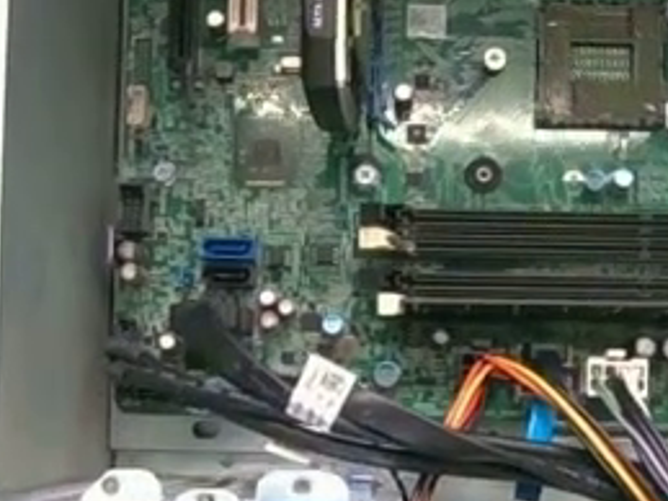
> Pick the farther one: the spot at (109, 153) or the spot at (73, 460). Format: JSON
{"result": "spot at (109, 153)"}
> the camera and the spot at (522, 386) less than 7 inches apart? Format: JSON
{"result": false}
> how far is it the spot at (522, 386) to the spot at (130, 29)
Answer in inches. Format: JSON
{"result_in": 6.9}
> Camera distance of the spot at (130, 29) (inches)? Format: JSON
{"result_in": 13.9}
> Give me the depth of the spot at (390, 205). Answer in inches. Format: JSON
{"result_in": 12.8}
